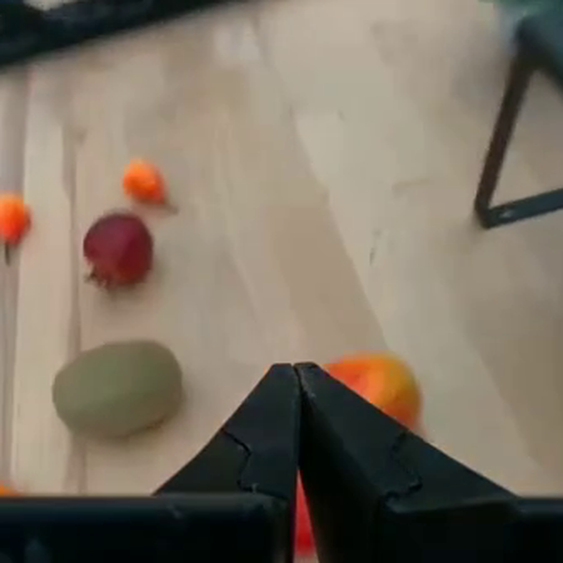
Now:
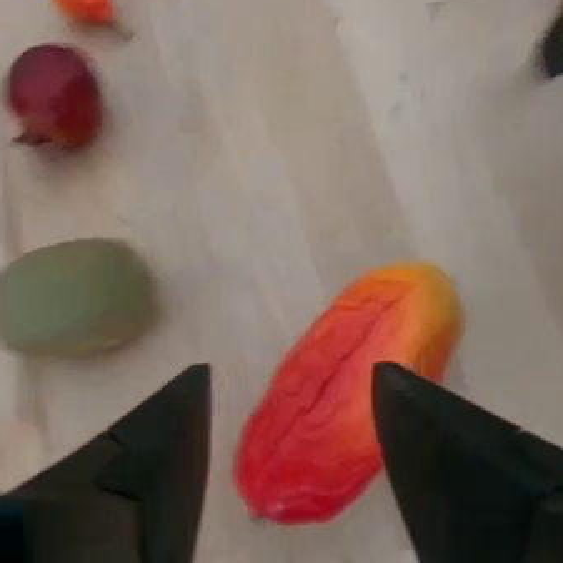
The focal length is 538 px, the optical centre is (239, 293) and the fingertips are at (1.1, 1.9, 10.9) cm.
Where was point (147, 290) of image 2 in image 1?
[178, 381]
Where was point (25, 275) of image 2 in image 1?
[86, 363]
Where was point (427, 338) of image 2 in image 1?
[385, 401]
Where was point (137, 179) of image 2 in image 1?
[175, 304]
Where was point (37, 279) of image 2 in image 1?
[94, 365]
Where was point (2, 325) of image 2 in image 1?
[64, 400]
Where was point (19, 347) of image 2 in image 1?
[74, 418]
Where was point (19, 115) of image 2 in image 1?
[91, 261]
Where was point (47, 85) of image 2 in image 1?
[113, 241]
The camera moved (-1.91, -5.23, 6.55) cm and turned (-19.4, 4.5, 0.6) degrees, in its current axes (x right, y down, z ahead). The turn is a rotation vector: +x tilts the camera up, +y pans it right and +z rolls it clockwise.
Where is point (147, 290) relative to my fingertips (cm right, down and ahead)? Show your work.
Match in image 1: (178, 381)
Lens distortion: small
Without the rotation = (178, 381) rotated by (19.4, -4.5, -0.6) degrees = (134, 198)
Parallax in y = 198 - 290 = -92 px
Pixels from centre = 198 - 293 = -95 px
Depth = (focal length × move down - pixels from centre × move ahead) / parallax = (538 × (-5.23) - (-95) × 6.55) / (-92) = (-2813.74 - (-622.25)) / (-92) = -2191.49 / (-92) = 23.8 cm
Right of the camera = (x - centre x) × depth / focal length = (147 - 239) × 23.8 / 538 = -4.1 cm
Down from the camera = (y - centre y) × depth / focal length = (290 - 293) × 23.8 / 538 = -0.1 cm
Offset = (right, down, depth) - fingertips = (-4.1, -0.1, 23.8) - (1.1, 1.9, 10.9) = (-5.2, -2.0, 12.9) cm
Between the fingers? no
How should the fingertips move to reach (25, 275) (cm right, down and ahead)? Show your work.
Match in image 1: (86, 363)
Lens distortion: small
Without the rotation = (86, 363) rotated by (19.4, -4.5, -0.6) degrees = (36, 180)
Parallax in y = 180 - 275 = -95 px
Pixels from centre = 180 - 293 = -113 px
Depth = (focal length × move down - pixels from centre × move ahead) / parallax = (538 × (-5.23) - (-113) × 6.55) / (-95) = (-2813.74 - (-740.15)) / (-95) = -2073.59 / (-95) = 21.8 cm
Right of the camera = (x - centre x) × depth / focal length = (25 - 239) × 21.8 / 538 = -8.7 cm
Down from the camera = (y - centre y) × depth / focal length = (275 - 293) × 21.8 / 538 = -0.7 cm
Offset = (right, down, depth) - fingertips = (-8.7, -0.7, 21.8) - (1.1, 1.9, 10.9) = (-9.8, -2.6, 10.9) cm
Between the fingers? no
